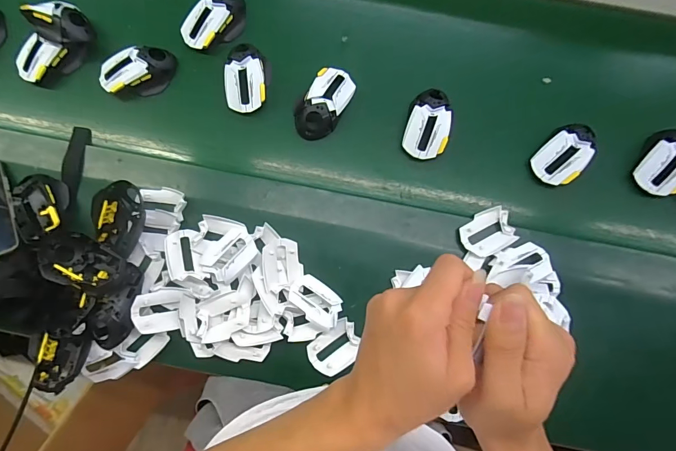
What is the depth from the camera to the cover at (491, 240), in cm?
57.9
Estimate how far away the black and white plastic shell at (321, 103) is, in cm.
59.4
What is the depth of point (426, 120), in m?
0.578
